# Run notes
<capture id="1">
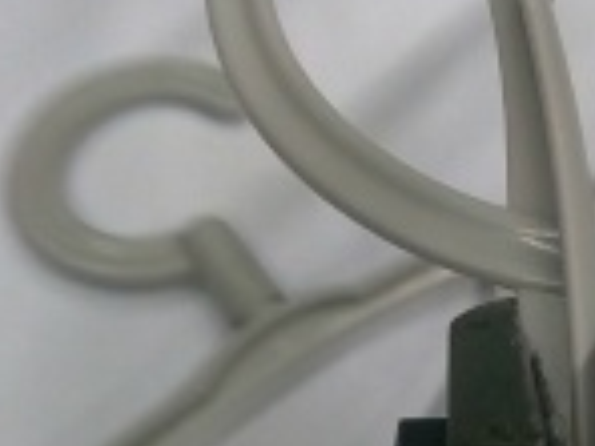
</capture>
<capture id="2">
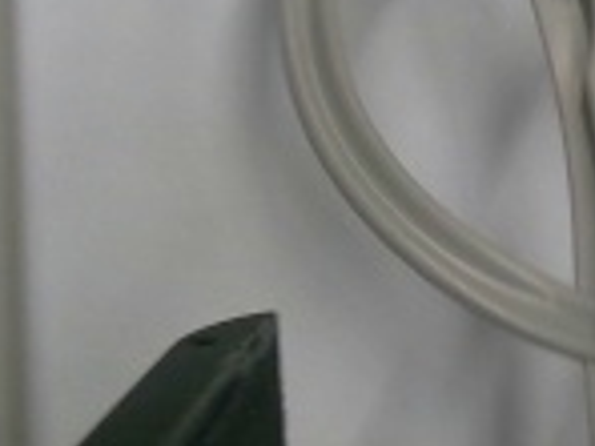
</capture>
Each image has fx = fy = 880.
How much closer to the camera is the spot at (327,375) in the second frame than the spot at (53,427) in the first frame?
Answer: 2.5 inches
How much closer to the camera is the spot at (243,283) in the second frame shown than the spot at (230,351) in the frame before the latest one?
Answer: 2.1 inches
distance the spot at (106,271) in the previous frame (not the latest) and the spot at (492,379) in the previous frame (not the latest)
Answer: 5.6 inches
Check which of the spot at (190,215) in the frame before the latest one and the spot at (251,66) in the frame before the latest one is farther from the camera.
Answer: the spot at (190,215) in the frame before the latest one
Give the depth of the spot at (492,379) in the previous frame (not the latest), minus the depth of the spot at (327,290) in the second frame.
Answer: -2.4 inches
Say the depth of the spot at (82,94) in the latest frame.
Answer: 6.4 inches
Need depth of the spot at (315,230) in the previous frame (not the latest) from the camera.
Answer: 8.6 inches
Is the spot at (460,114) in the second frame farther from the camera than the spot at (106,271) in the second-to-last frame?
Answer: no
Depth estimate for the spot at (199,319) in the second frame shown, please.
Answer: 5.6 inches
